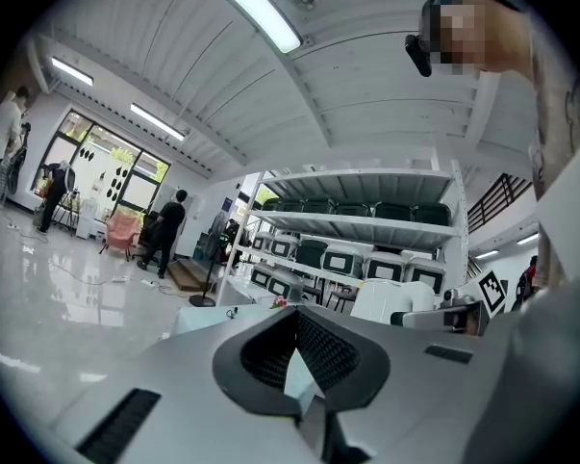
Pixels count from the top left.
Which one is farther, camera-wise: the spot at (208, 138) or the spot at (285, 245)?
spot at (208, 138)
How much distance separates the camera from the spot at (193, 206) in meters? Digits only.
3.68
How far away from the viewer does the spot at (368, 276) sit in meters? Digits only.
0.97
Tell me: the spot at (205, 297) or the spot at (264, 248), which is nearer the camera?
spot at (264, 248)
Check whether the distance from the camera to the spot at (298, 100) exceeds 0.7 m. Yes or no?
Yes
